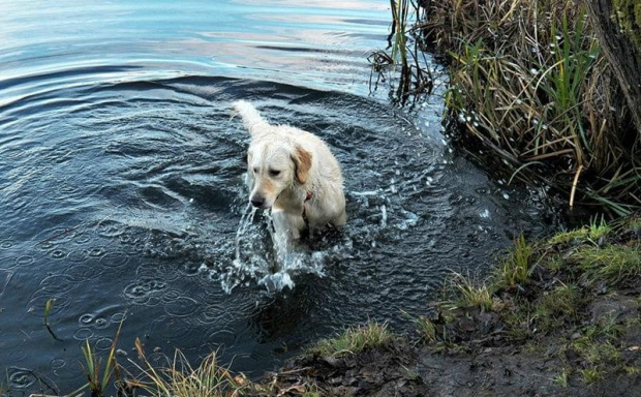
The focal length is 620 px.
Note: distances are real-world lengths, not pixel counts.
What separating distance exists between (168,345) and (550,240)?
2.95 metres

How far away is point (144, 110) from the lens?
828 cm

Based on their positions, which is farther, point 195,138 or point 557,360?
point 195,138

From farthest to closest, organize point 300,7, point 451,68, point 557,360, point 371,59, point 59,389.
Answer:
point 300,7
point 371,59
point 451,68
point 59,389
point 557,360

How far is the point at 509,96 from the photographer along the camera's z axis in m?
6.43

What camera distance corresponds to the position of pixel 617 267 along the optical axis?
3812 millimetres

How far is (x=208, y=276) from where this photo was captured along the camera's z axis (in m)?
5.01

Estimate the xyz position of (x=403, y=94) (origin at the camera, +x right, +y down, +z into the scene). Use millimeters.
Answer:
(1177, -1470, 8727)

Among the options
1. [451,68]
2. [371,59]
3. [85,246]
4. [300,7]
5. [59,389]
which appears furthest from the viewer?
[300,7]

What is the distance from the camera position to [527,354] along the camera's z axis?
3.37m

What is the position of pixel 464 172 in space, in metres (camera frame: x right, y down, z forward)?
(1.54, -0.28, 6.59)

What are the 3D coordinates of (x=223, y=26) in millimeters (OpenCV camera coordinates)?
(-1864, -3319, 11898)

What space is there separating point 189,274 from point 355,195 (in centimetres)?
198

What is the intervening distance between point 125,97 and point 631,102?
21.9 feet

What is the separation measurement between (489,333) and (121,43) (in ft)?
30.2

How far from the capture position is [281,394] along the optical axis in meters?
3.28

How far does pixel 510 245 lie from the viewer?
5.26m

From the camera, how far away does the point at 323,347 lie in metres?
3.91

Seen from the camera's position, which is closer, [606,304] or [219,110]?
[606,304]

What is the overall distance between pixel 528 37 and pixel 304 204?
10.8 ft

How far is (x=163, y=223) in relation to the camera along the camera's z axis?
574 cm

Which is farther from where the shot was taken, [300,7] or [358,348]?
[300,7]

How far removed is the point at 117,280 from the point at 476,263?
114 inches
